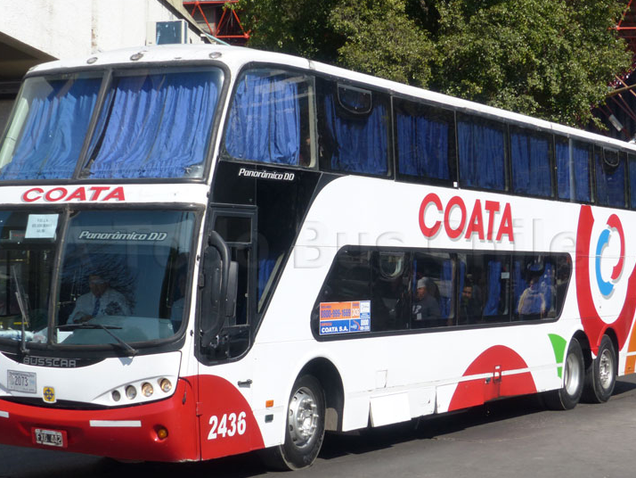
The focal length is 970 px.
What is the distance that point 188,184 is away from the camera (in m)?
8.06

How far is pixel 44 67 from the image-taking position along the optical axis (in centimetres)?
925

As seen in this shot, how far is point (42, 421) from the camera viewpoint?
26.2 feet

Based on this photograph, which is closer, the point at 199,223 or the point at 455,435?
the point at 199,223

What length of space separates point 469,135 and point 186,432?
19.7ft

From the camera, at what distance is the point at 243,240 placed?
339 inches

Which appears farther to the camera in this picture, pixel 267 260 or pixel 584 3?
pixel 584 3

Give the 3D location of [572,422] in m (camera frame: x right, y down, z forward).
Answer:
(3.46, 2.49, 13.25)

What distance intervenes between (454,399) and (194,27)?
1789 cm

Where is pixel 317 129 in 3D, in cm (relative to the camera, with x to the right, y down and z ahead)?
(0, -109, 969)

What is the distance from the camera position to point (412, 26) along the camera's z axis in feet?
66.9

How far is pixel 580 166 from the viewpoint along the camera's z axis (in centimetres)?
1489

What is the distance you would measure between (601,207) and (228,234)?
28.9 feet

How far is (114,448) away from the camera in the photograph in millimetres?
7813

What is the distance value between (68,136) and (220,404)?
109 inches

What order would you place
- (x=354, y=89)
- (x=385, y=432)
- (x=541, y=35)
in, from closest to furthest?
1. (x=354, y=89)
2. (x=385, y=432)
3. (x=541, y=35)

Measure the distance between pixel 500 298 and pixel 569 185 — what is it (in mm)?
2711

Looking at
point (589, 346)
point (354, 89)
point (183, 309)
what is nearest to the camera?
point (183, 309)

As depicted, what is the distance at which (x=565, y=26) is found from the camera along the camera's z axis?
2196cm

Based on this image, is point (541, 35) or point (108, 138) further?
point (541, 35)

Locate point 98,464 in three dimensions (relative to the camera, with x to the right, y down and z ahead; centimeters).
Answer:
(-220, 225, 971)

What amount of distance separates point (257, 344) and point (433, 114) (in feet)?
13.7

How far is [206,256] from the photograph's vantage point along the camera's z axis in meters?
7.98
